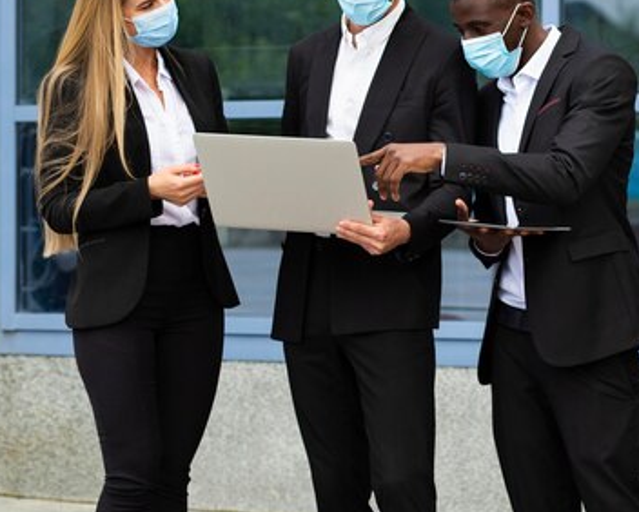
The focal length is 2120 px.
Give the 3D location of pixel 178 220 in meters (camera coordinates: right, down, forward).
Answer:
(-0.36, -0.09, 5.38)

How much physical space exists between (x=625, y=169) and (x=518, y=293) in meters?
0.39

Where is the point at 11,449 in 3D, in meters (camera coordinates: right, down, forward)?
(-1.33, 0.84, 9.19)

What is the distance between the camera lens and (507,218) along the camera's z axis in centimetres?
515

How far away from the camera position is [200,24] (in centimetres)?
912

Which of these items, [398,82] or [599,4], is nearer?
[398,82]

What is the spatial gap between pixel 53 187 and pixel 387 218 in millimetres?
913

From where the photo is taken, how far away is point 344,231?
16.1 feet

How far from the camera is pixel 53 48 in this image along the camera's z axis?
9.35m

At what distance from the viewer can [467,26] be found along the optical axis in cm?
495

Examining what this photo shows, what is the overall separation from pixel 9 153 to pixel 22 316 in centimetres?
72

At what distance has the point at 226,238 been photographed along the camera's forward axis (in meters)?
9.04

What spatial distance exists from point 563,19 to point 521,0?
3315 millimetres

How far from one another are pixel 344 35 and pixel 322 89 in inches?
5.7

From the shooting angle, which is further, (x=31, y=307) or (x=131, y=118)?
(x=31, y=307)

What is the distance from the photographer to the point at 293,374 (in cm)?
533

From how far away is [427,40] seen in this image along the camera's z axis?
5167 mm

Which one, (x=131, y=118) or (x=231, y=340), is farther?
(x=231, y=340)

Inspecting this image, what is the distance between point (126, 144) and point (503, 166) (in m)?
1.03

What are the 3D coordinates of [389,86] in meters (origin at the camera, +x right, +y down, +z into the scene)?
(0.17, -0.41, 5.15)

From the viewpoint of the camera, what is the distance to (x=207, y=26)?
29.8 feet
